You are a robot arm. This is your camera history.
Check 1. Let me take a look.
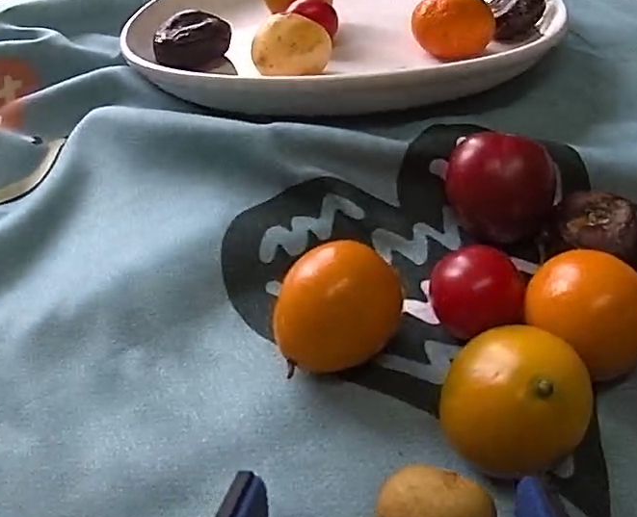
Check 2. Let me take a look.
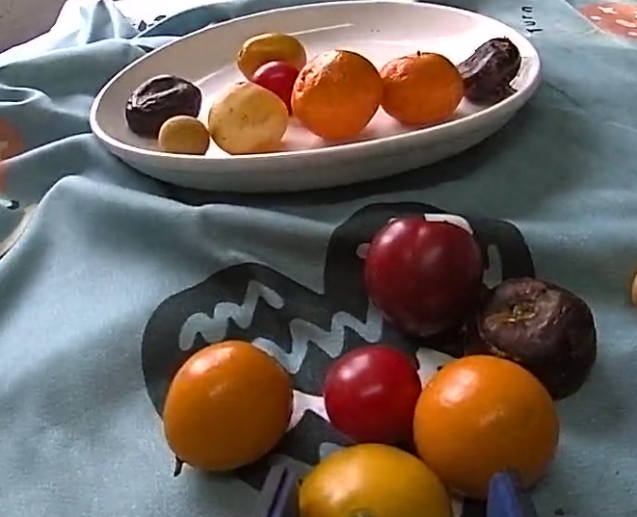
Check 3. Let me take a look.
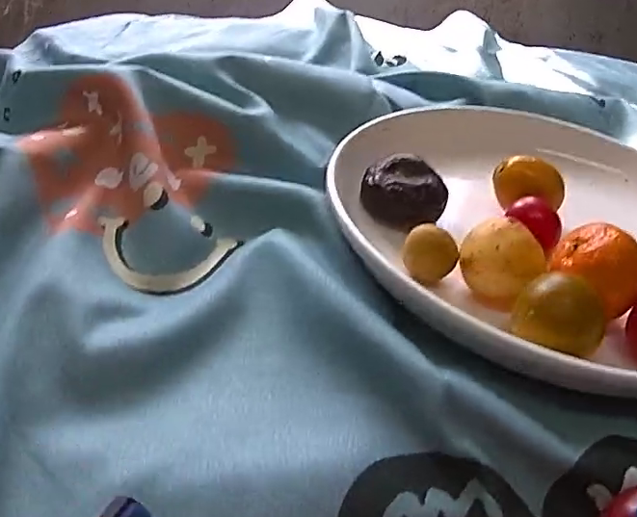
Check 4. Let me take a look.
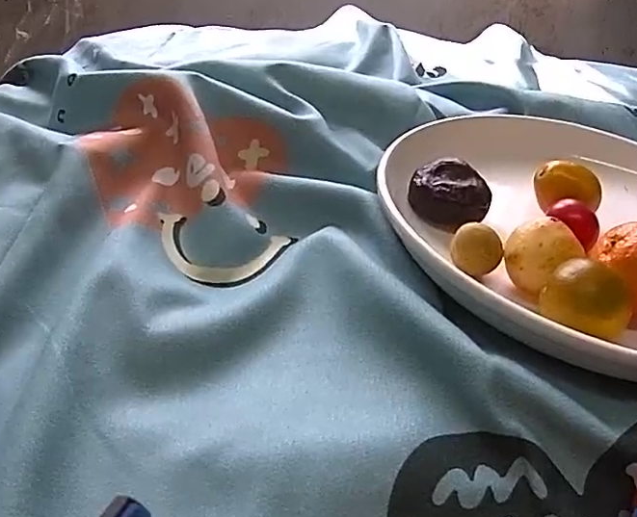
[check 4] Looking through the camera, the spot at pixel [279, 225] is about 0.319 meters away.
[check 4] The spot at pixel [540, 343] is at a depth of 0.223 meters.
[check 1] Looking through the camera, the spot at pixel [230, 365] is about 0.177 meters away.
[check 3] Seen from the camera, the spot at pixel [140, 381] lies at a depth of 0.215 meters.
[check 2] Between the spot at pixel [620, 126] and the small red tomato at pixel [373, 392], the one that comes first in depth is the small red tomato at pixel [373, 392].
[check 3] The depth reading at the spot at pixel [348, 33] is 0.518 meters.
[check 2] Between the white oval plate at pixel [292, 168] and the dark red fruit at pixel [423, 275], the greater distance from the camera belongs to the white oval plate.
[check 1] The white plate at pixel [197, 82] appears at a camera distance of 0.247 meters.
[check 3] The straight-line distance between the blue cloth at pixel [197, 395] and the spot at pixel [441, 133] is 0.237 meters.
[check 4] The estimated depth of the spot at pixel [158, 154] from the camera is 0.333 meters.
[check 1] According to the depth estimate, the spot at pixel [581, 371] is 0.125 meters from the camera.
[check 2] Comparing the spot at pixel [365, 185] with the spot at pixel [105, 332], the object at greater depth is the spot at pixel [365, 185].
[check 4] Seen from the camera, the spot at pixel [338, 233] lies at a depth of 0.289 meters.
